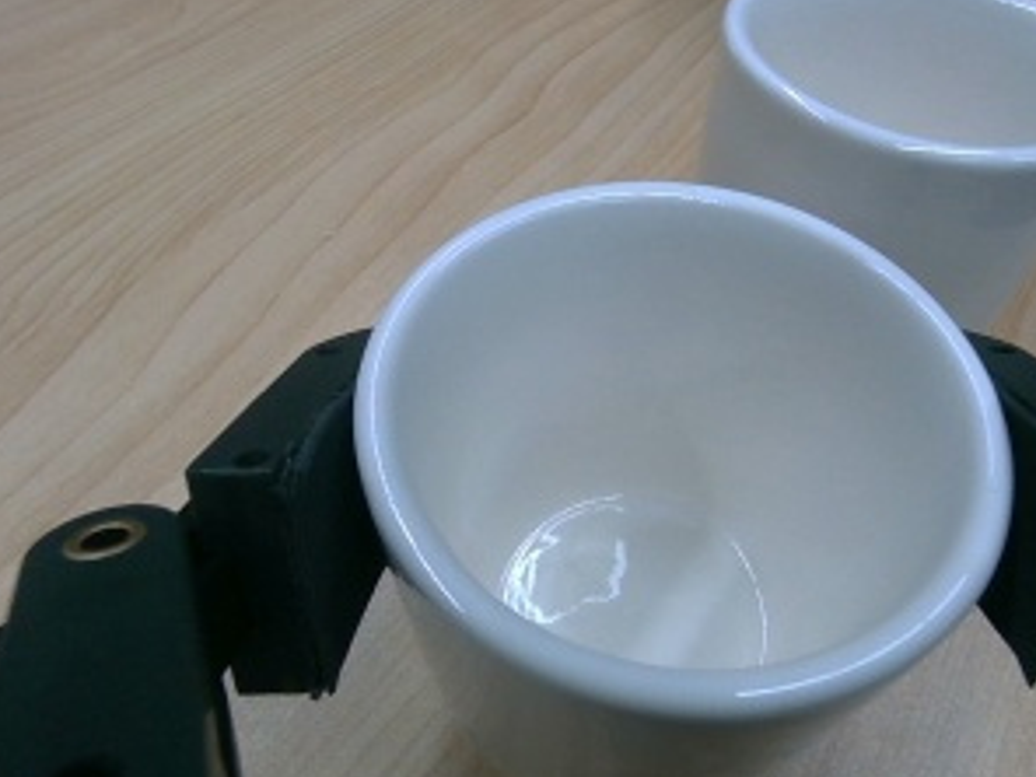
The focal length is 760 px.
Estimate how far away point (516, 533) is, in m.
0.12
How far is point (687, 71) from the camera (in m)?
0.25
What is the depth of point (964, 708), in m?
0.13
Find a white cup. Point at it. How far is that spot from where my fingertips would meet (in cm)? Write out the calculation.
Where the fingertips would meet: at (642, 373), depth ≈ 10.8 cm
White cup: at (684, 453), depth ≈ 11.9 cm
Forward = object depth - fingertip depth = 11.9 - 10.8 = 1.1 cm
Right of the fingertips ≈ 0.7 cm
Down from the fingertips ≈ 1.2 cm
Total distance = √(forward² + right² + down²) = √(1.1² + 0.7² + 1.2²) = 1.8 cm
